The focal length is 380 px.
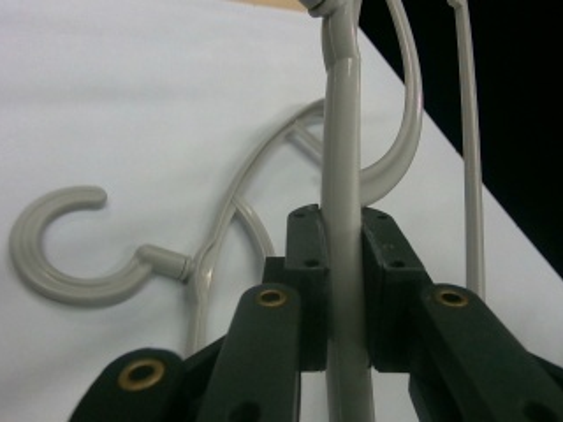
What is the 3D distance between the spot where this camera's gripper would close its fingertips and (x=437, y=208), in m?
0.334

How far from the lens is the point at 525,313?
1.275ft

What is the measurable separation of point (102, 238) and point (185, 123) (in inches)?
4.31

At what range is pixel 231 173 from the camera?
27.8 cm

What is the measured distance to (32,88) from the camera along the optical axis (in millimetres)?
230

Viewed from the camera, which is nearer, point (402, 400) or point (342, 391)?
point (342, 391)

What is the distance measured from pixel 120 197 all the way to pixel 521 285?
0.423 m

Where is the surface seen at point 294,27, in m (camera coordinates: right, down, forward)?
(0.016, -0.221, 0.459)

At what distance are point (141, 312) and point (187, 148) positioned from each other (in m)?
0.119

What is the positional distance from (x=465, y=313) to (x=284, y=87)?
13.49 inches

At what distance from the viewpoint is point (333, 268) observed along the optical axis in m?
0.092

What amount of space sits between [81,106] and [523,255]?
1.609 feet

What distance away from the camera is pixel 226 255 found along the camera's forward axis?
239 millimetres

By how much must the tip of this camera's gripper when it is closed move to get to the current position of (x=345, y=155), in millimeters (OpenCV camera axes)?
(0, -22, -13)

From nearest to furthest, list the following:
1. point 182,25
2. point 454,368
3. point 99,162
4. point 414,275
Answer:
point 454,368
point 414,275
point 99,162
point 182,25

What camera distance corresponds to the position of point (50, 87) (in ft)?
0.777

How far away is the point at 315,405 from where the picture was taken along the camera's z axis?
217mm

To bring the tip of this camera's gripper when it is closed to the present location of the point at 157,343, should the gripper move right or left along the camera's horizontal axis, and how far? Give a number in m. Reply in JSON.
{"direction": "left", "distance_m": 0.078}

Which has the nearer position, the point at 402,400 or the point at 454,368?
the point at 454,368

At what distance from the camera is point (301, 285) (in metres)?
0.078

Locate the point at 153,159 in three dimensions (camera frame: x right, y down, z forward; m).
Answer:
(-0.081, -0.033, 0.249)

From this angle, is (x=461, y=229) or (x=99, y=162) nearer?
(x=99, y=162)

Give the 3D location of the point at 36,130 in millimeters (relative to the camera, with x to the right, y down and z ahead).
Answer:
(-134, -44, 217)

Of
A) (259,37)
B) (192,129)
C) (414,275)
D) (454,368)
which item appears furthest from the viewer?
(259,37)

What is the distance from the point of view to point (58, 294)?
178 mm

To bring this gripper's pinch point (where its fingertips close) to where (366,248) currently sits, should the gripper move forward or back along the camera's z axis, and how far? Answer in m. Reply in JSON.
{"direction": "back", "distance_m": 0.025}

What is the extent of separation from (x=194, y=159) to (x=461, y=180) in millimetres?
360
